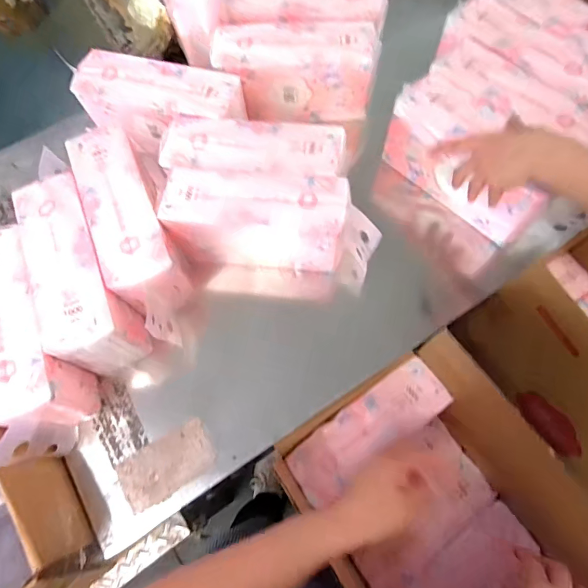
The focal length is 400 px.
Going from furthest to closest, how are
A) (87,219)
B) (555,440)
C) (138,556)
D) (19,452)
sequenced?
(138,556) → (555,440) → (87,219) → (19,452)

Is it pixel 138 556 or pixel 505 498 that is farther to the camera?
pixel 138 556

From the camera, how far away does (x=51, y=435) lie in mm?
521

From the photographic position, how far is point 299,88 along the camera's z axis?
26.15 inches

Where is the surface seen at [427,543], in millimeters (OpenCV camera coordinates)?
(213, 398, 640)

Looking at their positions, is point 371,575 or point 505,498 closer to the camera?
point 371,575

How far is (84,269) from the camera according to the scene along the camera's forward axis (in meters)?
0.52

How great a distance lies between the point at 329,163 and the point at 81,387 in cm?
45.6

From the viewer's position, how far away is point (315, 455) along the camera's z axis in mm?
584

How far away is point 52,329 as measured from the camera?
48.8cm

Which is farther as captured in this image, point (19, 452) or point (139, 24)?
point (139, 24)

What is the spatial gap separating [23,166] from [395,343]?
0.81 meters

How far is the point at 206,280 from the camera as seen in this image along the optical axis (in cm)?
65.5

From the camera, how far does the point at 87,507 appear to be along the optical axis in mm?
540

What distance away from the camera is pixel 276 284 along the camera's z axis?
67.0 centimetres

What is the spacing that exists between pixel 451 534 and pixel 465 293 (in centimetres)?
41.0

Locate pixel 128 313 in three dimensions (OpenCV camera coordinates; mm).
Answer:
(-227, 27, 550)

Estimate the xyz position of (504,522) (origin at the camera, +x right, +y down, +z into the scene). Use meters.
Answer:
(0.331, 0.359, 0.630)

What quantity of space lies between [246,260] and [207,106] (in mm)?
237

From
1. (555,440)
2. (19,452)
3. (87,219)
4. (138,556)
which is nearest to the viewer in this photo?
(19,452)

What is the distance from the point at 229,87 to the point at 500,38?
0.42 metres

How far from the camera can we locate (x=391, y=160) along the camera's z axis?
681 millimetres

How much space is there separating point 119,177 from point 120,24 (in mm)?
450
